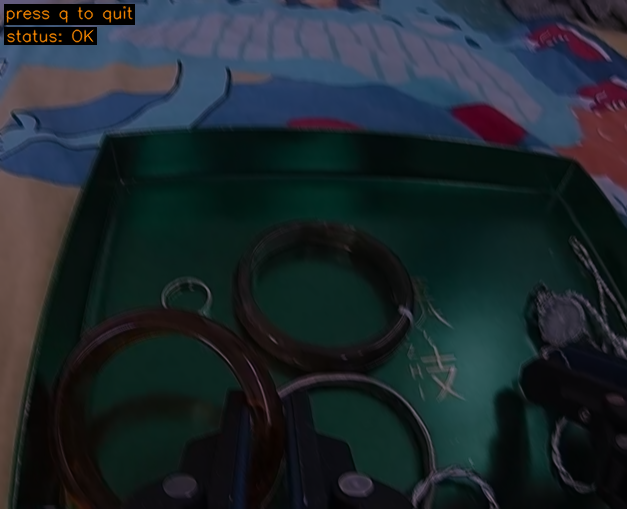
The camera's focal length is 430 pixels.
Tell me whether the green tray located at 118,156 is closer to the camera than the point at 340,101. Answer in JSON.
{"answer": true}
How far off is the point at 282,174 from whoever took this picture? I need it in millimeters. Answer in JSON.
{"answer_mm": 234}
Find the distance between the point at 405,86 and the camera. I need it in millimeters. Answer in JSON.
{"answer_mm": 331}
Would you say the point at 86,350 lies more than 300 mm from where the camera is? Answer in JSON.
{"answer": false}
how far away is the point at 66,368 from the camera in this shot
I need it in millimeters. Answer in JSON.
{"answer_mm": 115}
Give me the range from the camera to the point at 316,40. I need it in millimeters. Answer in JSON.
{"answer_mm": 396}
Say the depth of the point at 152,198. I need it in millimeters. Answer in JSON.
{"answer_mm": 212}
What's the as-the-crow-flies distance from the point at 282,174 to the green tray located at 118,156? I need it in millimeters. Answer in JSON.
{"answer_mm": 90}
